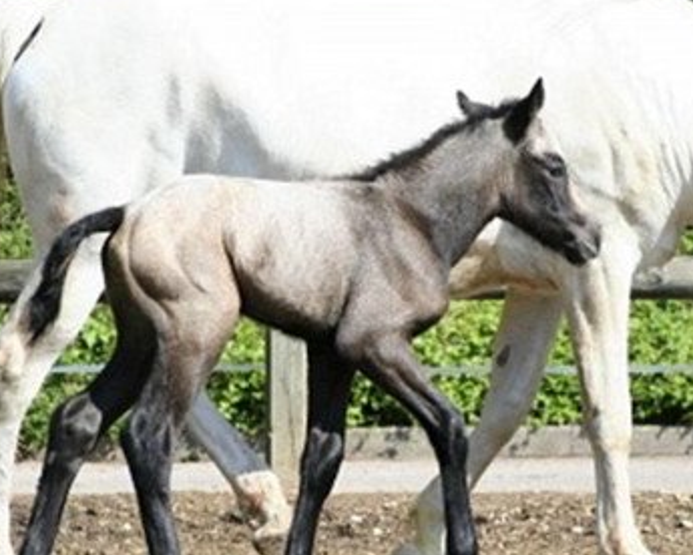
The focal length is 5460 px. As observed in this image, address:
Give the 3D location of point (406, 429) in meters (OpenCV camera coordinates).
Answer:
(0.23, 0.57, 20.60)

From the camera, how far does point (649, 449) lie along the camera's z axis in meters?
20.7

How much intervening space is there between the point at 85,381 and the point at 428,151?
8181 millimetres

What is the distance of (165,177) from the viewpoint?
1592 centimetres

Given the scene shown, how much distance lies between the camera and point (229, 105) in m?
15.9

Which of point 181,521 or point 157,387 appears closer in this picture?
point 157,387

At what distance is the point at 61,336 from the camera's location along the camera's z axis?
1584 cm

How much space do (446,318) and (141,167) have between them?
21.8 feet

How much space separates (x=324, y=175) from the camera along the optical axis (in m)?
15.7

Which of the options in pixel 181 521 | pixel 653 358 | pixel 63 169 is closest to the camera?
pixel 63 169

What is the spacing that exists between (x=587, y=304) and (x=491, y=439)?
93 cm

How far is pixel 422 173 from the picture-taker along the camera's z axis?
14.0 metres

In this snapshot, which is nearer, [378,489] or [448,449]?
[448,449]

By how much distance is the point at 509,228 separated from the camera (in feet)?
51.8

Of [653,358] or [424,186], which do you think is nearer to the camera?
[424,186]

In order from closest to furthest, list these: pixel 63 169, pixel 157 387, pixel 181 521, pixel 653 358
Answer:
pixel 157 387 < pixel 63 169 < pixel 181 521 < pixel 653 358

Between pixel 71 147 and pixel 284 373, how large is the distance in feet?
12.2

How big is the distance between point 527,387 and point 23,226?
8.20 metres

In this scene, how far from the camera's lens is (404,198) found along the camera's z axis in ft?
45.8

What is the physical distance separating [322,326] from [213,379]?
8.04 metres

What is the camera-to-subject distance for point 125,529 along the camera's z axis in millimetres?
18471

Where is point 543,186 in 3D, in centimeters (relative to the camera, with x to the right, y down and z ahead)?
(51, -24, 1412)

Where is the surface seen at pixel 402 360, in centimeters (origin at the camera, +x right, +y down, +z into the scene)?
(14, 21, 1357)
